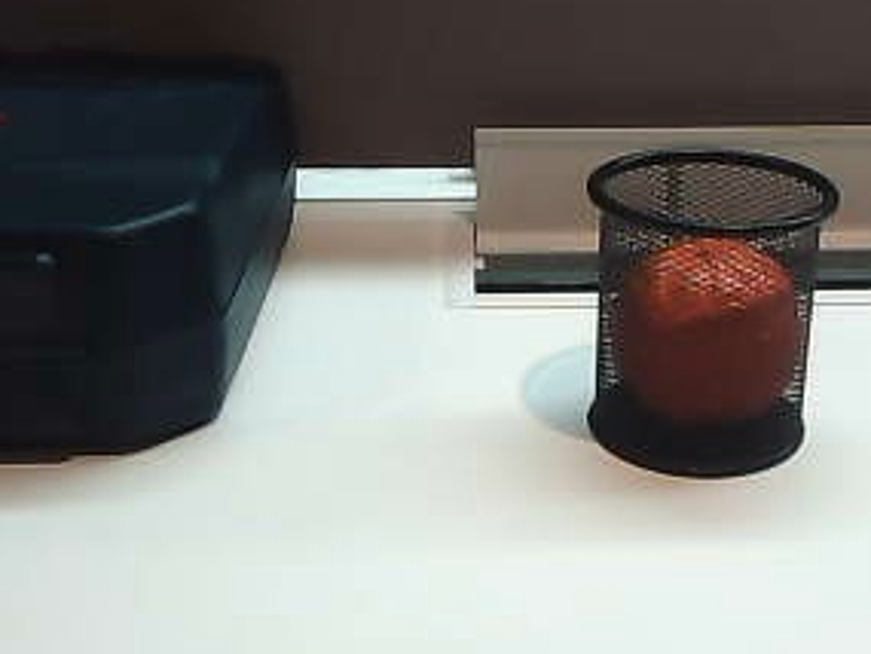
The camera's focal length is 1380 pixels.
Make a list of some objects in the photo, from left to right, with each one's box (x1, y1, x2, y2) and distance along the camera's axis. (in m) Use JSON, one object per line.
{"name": "black mesh cup", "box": [587, 150, 837, 477], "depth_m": 0.481}
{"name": "red ball", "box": [614, 238, 801, 425], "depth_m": 0.482}

